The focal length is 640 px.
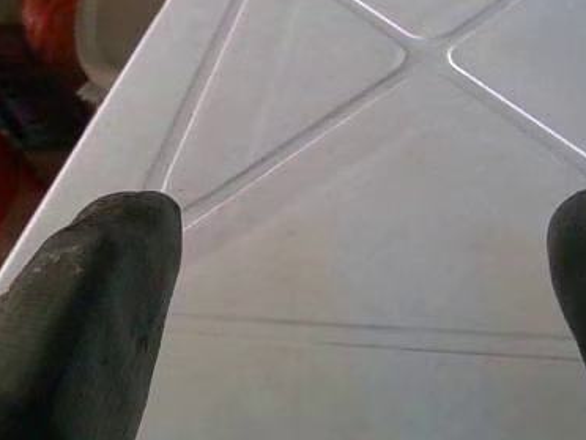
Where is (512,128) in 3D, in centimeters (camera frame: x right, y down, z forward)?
(5.4, -2.2, 15.2)

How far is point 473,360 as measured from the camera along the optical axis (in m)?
0.11

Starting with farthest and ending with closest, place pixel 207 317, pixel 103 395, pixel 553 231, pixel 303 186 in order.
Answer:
pixel 303 186, pixel 207 317, pixel 553 231, pixel 103 395

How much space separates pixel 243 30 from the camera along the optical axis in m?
0.20

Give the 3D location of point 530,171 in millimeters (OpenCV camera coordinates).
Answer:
(54, -11, 141)

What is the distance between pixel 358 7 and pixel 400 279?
0.358ft

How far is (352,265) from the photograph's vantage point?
13.2cm

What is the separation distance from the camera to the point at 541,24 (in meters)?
0.18

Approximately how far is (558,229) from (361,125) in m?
0.07

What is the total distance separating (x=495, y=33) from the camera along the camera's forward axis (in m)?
0.18

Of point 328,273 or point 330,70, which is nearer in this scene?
point 328,273

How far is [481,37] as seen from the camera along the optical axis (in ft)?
0.59

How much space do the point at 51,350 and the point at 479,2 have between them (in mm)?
172

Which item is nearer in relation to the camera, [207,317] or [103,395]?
[103,395]

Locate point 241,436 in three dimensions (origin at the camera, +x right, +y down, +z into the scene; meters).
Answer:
(-0.009, 0.037, 0.112)

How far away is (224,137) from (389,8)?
7.3cm

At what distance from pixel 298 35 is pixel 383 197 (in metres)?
0.08

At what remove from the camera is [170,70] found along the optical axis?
7.63 inches

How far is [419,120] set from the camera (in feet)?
0.52

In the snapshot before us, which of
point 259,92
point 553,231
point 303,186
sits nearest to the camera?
point 553,231

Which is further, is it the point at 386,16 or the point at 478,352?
the point at 386,16

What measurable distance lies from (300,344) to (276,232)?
1.16 inches

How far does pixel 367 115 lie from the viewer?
0.16 m
